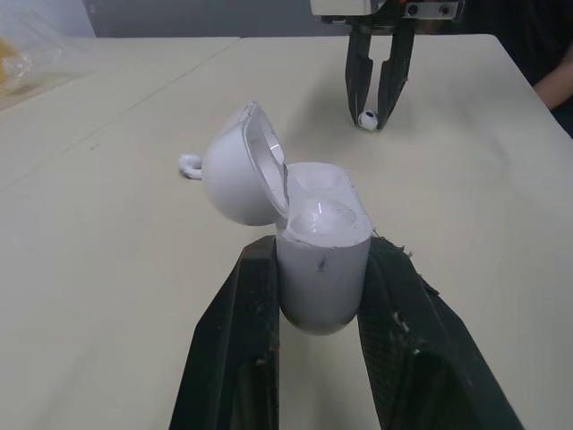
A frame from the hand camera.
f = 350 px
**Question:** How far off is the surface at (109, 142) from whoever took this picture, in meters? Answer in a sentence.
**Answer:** In this image, the depth of the surface at (109, 142) is roughly 0.316 metres.

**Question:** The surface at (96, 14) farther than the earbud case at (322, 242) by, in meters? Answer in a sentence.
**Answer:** Seen from the camera, the surface at (96, 14) lies further off than the earbud case at (322, 242) by about 0.686 metres.

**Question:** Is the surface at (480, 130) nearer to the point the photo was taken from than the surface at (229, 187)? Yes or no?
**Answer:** No

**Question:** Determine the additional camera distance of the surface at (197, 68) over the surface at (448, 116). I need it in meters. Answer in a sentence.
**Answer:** The surface at (197, 68) is farther from the camera than the surface at (448, 116) by 0.162 metres.

